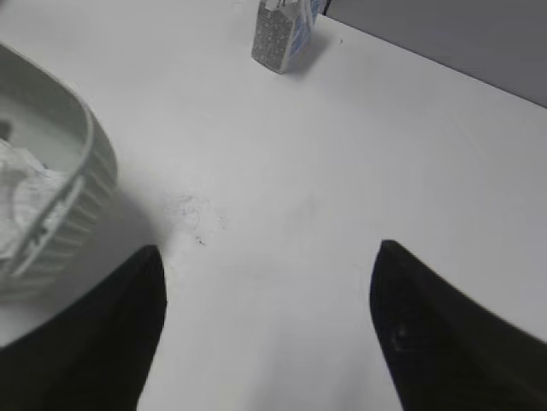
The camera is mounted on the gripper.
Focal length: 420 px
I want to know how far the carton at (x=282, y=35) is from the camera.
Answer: roughly 39.3 cm
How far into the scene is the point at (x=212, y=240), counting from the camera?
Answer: roughly 37.9 cm
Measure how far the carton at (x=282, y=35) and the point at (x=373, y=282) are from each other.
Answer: roughly 32.2 cm
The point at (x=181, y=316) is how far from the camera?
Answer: roughly 35.5 cm
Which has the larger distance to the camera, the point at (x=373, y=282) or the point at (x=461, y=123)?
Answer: the point at (x=461, y=123)
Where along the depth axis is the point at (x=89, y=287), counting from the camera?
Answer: roughly 35.5 cm
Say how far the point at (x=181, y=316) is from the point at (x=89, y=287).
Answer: roughly 8.1 cm
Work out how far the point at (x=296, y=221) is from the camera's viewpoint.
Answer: roughly 39.3 cm
